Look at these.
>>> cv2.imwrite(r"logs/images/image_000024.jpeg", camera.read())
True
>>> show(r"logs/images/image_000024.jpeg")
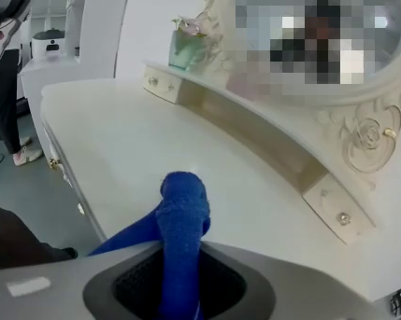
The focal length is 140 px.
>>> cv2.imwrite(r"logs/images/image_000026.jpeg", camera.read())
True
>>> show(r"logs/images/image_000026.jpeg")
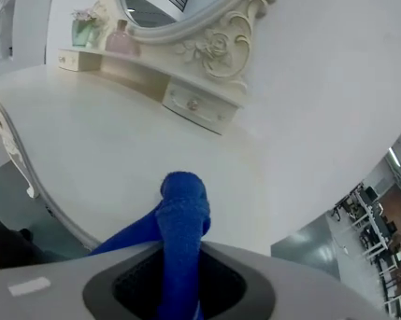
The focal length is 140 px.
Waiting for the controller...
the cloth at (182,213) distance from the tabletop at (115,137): 17.3 centimeters
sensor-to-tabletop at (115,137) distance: 19.4 centimeters
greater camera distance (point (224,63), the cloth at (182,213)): point (224,63)
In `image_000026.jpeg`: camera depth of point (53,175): 10.8 centimeters
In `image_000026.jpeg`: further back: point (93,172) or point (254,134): point (254,134)
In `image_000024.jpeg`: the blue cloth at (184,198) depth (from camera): 9.8 centimeters
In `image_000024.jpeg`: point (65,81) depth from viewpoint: 58.5 centimeters
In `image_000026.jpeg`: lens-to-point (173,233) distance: 8.2 centimeters
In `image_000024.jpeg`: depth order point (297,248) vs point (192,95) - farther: point (192,95)
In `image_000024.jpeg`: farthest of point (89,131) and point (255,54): point (255,54)
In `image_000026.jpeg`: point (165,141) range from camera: 23.9 centimeters
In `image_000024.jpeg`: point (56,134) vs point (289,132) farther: point (289,132)
